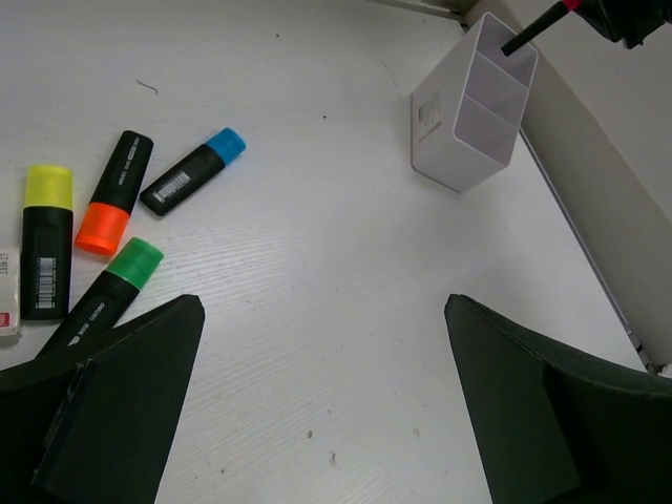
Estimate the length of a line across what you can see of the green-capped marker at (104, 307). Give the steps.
Real size ≈ 2.6 cm
Opposite edges: (86, 293), (118, 318)
Size in pixels = √((118 - 86)² + (318 - 293)²) = 41 px
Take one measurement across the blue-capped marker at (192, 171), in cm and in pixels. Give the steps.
Real size ≈ 2.6 cm
Opposite edges: (182, 158), (203, 185)
Size in pixels = √((203 - 182)² + (185 - 158)²) = 34 px
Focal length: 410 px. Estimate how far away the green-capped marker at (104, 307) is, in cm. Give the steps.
Depth = focal length · real size / size in pixels = 410 · 2.6 / 41 = 26.0 cm
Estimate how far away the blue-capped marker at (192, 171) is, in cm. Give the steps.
Depth = focal length · real size / size in pixels = 410 · 2.6 / 34 = 31.4 cm
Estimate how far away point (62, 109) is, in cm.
31.0
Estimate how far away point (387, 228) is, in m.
0.45
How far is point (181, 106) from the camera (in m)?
0.37
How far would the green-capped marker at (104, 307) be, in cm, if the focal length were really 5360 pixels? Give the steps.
Depth = focal length · real size / size in pixels = 5360 · 2.6 / 41 = 339.9 cm
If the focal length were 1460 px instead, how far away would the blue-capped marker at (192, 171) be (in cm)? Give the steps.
Depth = focal length · real size / size in pixels = 1460 · 2.6 / 34 = 111.6 cm
